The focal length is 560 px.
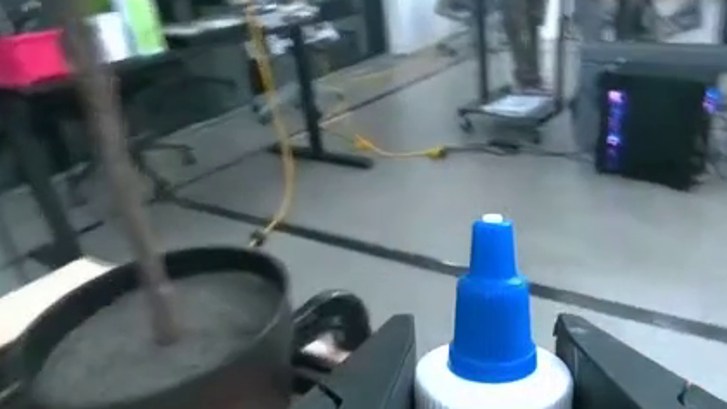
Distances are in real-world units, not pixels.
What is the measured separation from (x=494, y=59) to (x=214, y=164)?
6.084ft

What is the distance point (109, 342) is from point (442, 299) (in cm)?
156.6

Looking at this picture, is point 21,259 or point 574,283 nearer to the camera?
point 574,283

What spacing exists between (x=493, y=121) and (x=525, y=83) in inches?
13.83

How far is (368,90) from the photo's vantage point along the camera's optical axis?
13.445 ft

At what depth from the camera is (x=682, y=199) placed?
2.15 m

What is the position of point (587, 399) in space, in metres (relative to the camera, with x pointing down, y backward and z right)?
(0.030, -0.080, 0.034)

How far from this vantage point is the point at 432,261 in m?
1.99

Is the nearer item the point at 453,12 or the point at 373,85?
the point at 373,85

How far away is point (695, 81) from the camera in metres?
2.11

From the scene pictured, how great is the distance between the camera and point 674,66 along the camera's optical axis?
2.27 metres

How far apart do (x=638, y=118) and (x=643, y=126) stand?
4.4 centimetres

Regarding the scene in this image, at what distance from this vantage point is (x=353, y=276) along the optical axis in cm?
198.6

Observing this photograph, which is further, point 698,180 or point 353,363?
point 698,180

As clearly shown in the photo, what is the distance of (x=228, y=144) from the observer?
351.4 centimetres

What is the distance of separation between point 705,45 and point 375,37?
2.92m

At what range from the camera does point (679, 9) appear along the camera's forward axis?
2666 mm

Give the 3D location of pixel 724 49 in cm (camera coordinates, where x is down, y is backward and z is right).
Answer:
(-65.1, -217.7, 149.6)

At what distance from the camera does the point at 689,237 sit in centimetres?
189.5

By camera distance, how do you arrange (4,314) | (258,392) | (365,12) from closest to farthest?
(258,392), (4,314), (365,12)

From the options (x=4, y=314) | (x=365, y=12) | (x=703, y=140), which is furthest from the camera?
(x=365, y=12)

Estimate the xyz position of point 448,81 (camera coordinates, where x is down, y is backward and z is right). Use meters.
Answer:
(-0.905, -4.163, 0.639)

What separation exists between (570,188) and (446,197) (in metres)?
0.55
